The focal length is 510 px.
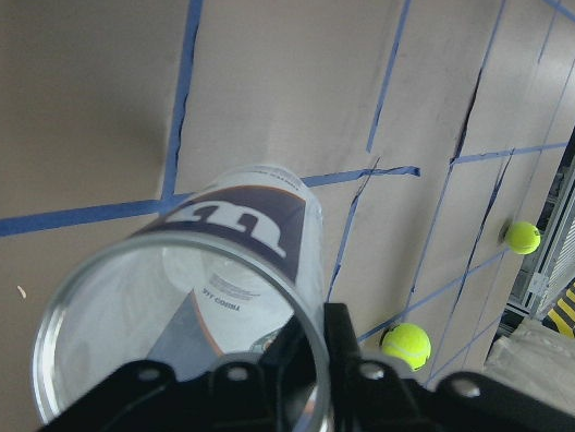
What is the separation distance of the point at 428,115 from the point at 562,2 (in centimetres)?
41.3

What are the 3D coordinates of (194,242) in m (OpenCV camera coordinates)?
(-0.025, 0.007, 0.134)

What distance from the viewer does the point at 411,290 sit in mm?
764

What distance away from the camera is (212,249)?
136mm

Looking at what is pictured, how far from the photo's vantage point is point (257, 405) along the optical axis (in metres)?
0.098

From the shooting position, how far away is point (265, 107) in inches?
14.57

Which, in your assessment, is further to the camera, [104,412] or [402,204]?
[402,204]

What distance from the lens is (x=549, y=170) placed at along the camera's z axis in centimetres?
118.0

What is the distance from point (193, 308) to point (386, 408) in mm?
130

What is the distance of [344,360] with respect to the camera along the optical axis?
0.394ft

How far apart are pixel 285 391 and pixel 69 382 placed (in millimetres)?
85

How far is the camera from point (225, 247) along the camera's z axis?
0.135 m

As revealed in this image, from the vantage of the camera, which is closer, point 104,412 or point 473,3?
point 104,412

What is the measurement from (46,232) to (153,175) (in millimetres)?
71

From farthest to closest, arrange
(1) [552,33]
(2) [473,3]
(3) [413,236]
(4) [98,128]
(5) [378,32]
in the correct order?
(1) [552,33], (3) [413,236], (2) [473,3], (5) [378,32], (4) [98,128]

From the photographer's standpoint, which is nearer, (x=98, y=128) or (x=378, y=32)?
(x=98, y=128)

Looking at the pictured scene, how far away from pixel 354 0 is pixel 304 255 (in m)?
0.310

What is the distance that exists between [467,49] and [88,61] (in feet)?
1.575

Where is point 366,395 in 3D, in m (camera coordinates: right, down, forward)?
(0.016, 0.036, 0.103)

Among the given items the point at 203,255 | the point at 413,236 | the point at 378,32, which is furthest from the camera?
the point at 413,236

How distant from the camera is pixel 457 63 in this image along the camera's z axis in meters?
0.595

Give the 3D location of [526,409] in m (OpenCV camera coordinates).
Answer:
(0.046, 0.037, 0.099)

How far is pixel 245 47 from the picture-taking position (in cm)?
33.2
